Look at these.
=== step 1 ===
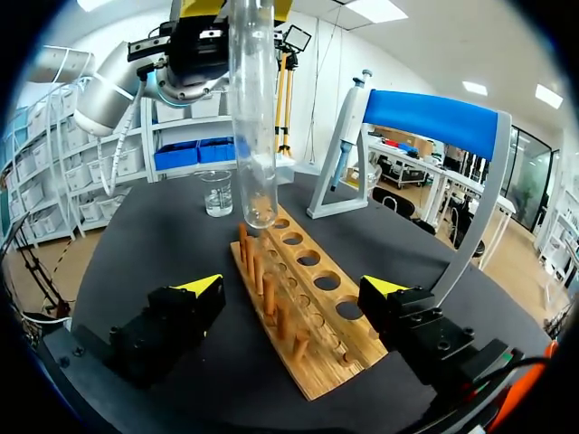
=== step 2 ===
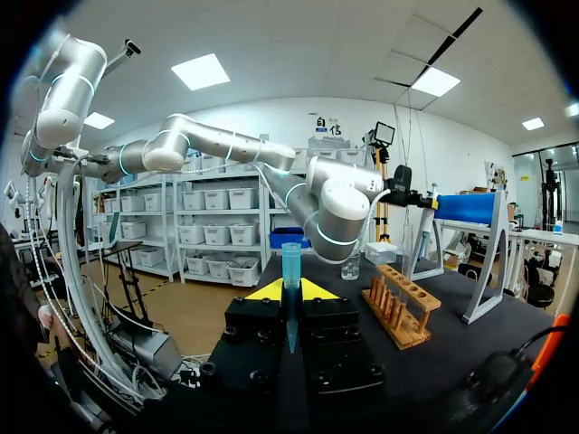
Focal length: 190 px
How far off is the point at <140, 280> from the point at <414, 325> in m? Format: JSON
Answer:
{"estimate_m": 3.03}
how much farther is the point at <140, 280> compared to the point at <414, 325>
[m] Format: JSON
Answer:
{"estimate_m": 1.67}
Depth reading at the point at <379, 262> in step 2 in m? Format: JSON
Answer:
{"estimate_m": 0.69}
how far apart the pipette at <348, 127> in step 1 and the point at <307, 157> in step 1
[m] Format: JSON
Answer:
{"estimate_m": 2.52}
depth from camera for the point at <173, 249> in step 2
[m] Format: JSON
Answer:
{"estimate_m": 2.37}
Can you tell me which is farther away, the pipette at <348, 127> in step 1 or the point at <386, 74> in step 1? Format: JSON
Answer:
{"estimate": "point at <386, 74> in step 1"}
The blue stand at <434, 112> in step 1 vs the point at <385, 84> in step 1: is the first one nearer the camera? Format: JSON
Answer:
{"estimate": true}
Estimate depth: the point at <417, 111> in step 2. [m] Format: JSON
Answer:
{"estimate_m": 2.47}
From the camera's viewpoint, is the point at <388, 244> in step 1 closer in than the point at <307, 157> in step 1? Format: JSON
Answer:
{"estimate": true}
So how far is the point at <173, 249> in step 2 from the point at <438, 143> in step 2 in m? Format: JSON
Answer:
{"estimate_m": 4.66}
